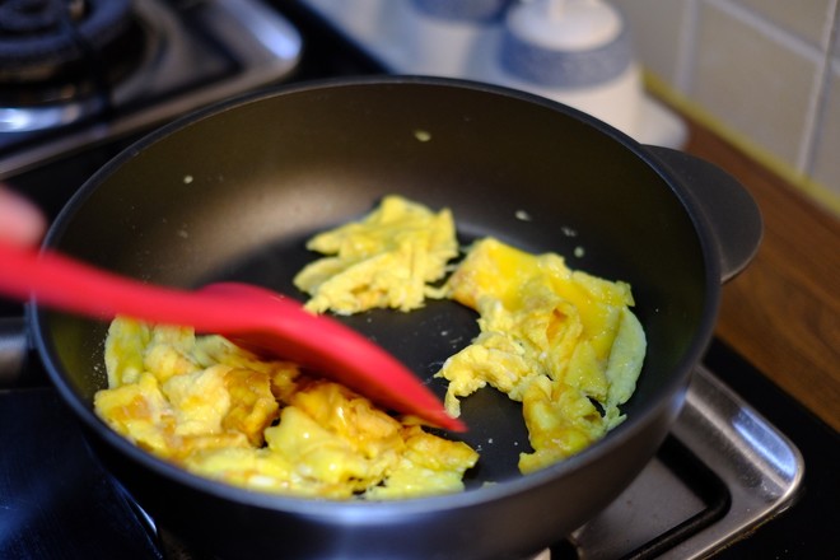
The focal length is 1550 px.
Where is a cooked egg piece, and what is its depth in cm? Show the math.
Pixel: (262, 421)
Edges: (110, 372), (461, 483)
Span in pixels = sqrt((461 - 110)**2 + (483 - 372)**2) = 368 px
Real span ~ 14.2 cm
Distance from the camera = focal length * real span / span in pixels = 1550 * 14.2 / 368 = 59.8 cm
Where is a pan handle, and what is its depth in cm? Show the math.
Pixel: (718, 206)
Edges: (670, 148), (754, 256)
Span in pixels = sqrt((754 - 670)**2 + (256 - 148)**2) = 137 px
Real span ~ 5.4 cm
Distance from the camera = focal length * real span / span in pixels = 1550 * 5.4 / 137 = 61.1 cm
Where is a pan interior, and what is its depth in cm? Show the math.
Pixel: (368, 159)
Edges: (73, 205), (694, 236)
Span in pixels = sqrt((694 - 73)**2 + (236 - 205)**2) = 622 px
Real span ~ 27.3 cm
Distance from the camera = focal length * real span / span in pixels = 1550 * 27.3 / 622 = 68.0 cm
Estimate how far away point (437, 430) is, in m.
0.613
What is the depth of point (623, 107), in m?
0.760
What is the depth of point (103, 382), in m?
0.615
